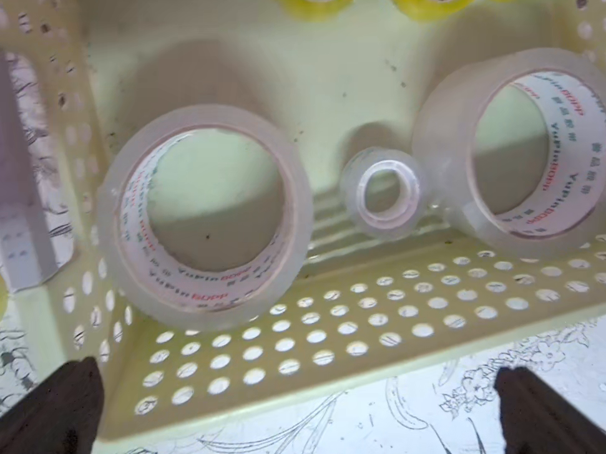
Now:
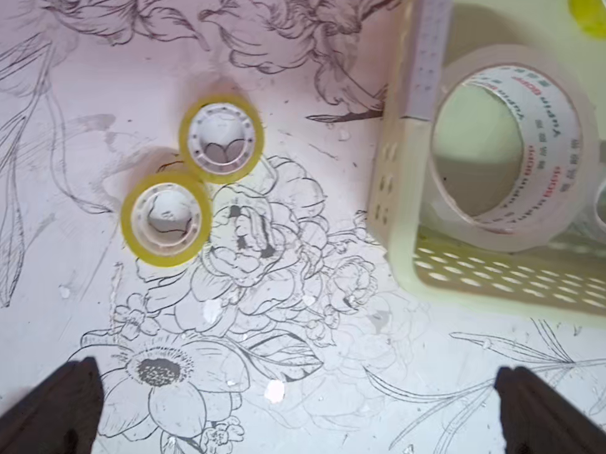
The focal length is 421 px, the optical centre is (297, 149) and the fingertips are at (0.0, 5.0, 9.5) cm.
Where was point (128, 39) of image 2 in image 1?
out of view
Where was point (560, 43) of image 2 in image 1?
[279, 45]
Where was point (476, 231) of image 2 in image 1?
[208, 314]
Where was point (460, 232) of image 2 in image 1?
[189, 323]
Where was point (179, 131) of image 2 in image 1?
out of view
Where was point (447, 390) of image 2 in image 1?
[289, 424]
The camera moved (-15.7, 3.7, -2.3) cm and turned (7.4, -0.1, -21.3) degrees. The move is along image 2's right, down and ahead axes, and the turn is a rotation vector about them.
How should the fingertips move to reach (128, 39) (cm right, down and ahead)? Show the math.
Match in image 1: out of view, so can't triangulate
Depth by eye ≈ 23.6 cm
Right of the camera ≈ -9.4 cm
Down from the camera ≈ -5.8 cm
Offset = (right, down, depth) − fingertips = (-9.4, -5.8, 23.6) − (0.0, 5.0, 9.5) = (-9.4, -10.8, 14.1) cm
Between the fingers? no
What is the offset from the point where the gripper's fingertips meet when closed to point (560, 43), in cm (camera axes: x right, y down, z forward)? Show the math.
Match in image 1: (279, 45)
Lens distortion: small
Without the rotation = (279, 45) rotated by (-7.4, 0.1, 21.3) degrees = (308, 101)
Shift in x = 308 − 560 = -252 px
Pixels from centre = 308 − 297 = 11 px
Depth = (focal length × move right − pixels from centre × move ahead) / shift = (421 × (-15.7) − 11 × (-2.3)) / (-252) = (-6609.7 − (-25.3)) / (-252) = -6584.4 / (-252) = 26.1 cm
Right of the camera ≈ 16.4 cm
Down from the camera ≈ -6.2 cm
Offset = (right, down, depth) − fingertips = (16.4, -6.2, 26.1) − (0.0, 5.0, 9.5) = (16.4, -11.2, 16.6) cm
Between the fingers? no
